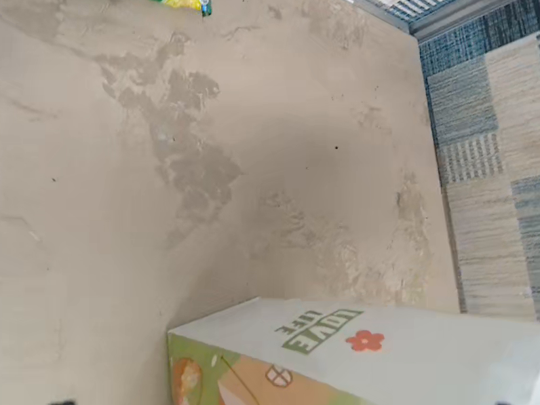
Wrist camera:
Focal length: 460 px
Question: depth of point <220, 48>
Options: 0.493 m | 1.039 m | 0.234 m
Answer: 0.493 m

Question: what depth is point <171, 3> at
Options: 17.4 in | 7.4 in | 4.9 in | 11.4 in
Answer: 17.4 in

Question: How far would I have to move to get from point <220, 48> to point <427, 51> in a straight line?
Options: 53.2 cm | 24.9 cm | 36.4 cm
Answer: 53.2 cm

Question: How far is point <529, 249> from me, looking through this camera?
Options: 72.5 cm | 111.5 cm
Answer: 72.5 cm

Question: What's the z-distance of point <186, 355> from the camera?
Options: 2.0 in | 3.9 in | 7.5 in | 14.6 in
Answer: 14.6 in

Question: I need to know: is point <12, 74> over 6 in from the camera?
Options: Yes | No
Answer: Yes

